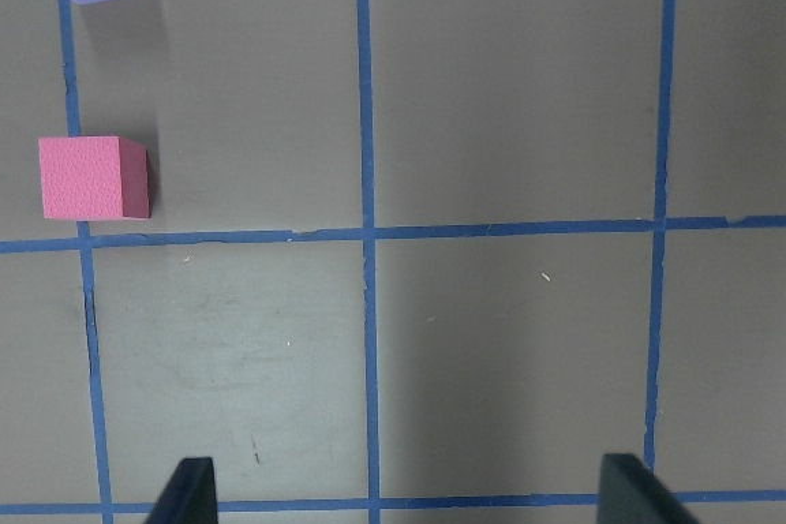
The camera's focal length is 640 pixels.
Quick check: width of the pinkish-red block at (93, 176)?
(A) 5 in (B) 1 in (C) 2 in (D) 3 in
D
